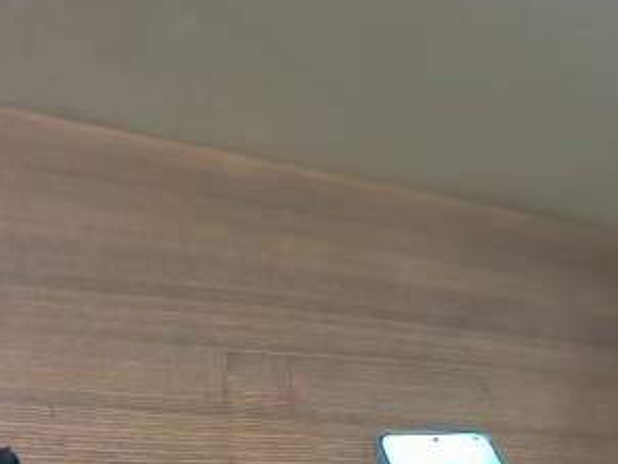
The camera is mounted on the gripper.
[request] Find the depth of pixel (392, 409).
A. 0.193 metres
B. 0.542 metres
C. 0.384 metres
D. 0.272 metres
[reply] C
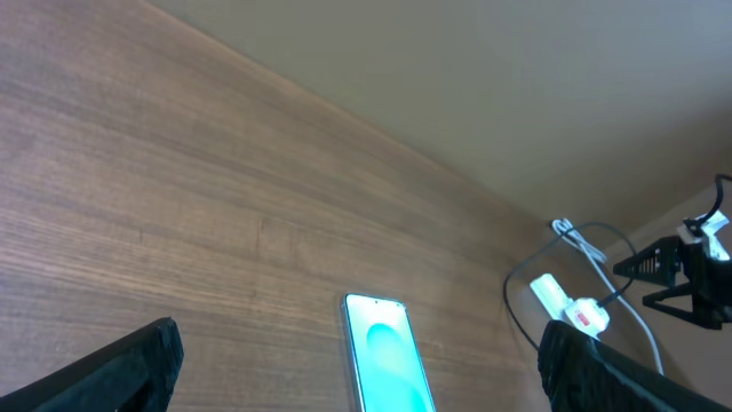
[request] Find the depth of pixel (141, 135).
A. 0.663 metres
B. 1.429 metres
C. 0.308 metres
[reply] C
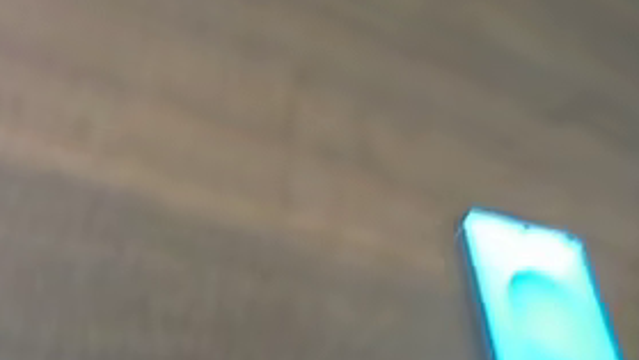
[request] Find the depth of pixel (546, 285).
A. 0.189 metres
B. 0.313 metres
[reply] B
